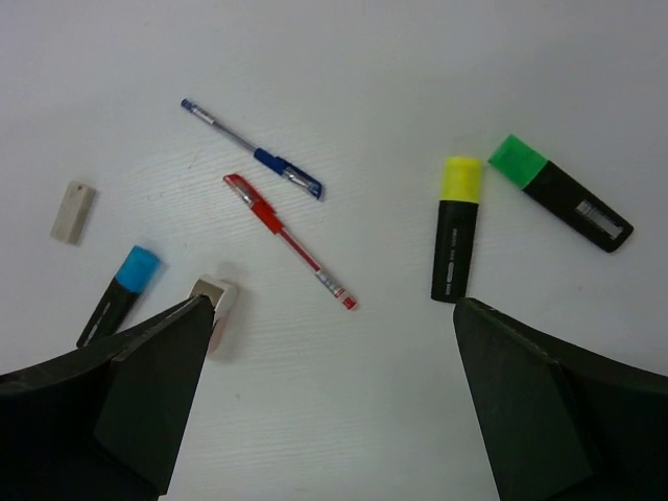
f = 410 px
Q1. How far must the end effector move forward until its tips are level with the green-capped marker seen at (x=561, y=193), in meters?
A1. 0.13 m.

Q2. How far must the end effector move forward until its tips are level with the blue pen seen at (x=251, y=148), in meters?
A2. 0.20 m.

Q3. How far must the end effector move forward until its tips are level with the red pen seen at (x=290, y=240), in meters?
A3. 0.14 m.

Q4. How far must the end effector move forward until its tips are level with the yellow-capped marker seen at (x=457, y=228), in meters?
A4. 0.12 m.

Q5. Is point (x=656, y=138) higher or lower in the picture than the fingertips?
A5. Higher.

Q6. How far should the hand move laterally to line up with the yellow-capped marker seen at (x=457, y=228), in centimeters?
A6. Right 9 cm.

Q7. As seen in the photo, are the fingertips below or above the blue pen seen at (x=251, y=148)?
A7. Below.

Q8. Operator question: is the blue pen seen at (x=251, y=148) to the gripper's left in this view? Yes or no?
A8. Yes.

